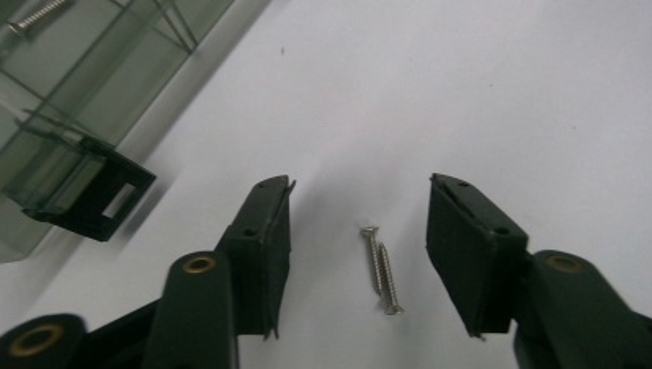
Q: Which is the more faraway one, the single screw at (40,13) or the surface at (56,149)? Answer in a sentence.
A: For the single screw at (40,13) versus the surface at (56,149), the deeper object is the single screw at (40,13).
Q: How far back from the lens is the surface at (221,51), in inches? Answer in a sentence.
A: Measured from the camera, the surface at (221,51) is 5.3 in away.
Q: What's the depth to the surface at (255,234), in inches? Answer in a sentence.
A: The camera is separated from the surface at (255,234) by 2.9 in.
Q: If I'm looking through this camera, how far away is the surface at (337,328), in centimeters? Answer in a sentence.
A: The camera is separated from the surface at (337,328) by 12.5 cm.
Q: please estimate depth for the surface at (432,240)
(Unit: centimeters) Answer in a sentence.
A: The estimated depth of the surface at (432,240) from the camera is 9.9 cm.
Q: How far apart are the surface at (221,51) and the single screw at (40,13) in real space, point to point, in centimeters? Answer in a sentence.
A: The segment joining the surface at (221,51) and the single screw at (40,13) has a length of 6.9 cm.
